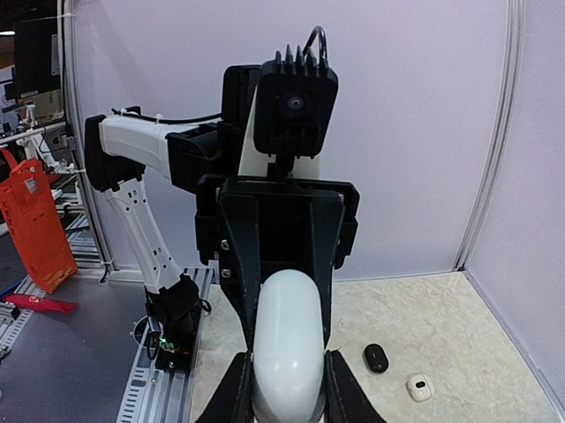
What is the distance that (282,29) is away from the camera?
0.509 meters

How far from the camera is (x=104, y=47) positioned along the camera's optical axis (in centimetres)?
49.1

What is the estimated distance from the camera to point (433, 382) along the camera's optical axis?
46.3cm

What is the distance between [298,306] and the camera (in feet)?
0.317

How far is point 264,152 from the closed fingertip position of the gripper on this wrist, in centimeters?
10.0

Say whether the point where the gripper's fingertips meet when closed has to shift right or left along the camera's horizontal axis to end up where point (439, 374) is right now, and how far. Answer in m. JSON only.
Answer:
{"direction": "right", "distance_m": 0.306}

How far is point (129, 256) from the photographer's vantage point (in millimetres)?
724

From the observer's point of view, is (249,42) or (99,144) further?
(249,42)

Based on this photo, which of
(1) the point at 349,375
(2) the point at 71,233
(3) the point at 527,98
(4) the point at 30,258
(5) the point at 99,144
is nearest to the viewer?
(1) the point at 349,375

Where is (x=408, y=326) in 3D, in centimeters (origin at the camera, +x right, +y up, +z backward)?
(27.8, -26.0, -60.0)

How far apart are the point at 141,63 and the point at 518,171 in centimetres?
88.8

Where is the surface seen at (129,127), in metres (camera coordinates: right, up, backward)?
(-0.195, 0.105, -0.338)

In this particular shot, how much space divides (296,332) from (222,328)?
567 millimetres

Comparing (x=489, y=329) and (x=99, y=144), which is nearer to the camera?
(x=99, y=144)

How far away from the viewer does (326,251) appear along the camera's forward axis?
0.144 meters

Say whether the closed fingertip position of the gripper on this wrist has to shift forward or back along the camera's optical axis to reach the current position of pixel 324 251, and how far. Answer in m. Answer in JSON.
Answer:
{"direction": "forward", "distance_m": 0.050}

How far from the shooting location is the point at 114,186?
0.414 meters

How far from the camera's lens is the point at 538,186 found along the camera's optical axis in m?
0.512

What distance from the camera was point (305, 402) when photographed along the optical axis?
0.071 m

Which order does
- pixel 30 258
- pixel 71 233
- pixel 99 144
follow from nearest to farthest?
pixel 99 144 → pixel 30 258 → pixel 71 233

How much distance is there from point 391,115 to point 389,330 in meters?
0.467

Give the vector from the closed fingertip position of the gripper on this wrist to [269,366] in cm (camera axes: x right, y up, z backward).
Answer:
(-0.5, 0.8, 1.5)

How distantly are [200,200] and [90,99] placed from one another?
1.879 ft

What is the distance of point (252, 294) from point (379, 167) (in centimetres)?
59.6

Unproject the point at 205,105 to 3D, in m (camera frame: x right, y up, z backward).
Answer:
(-0.158, 0.212, -0.570)

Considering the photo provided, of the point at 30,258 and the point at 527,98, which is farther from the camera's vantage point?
the point at 30,258

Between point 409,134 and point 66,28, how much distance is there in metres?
0.795
